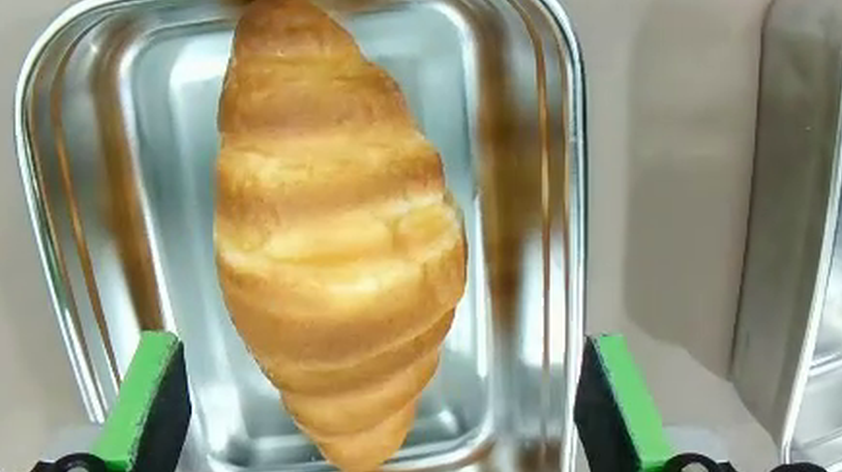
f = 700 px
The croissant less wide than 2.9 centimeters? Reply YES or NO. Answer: NO
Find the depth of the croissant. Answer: 16.6 centimeters
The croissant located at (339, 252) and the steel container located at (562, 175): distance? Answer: 5.7 centimeters
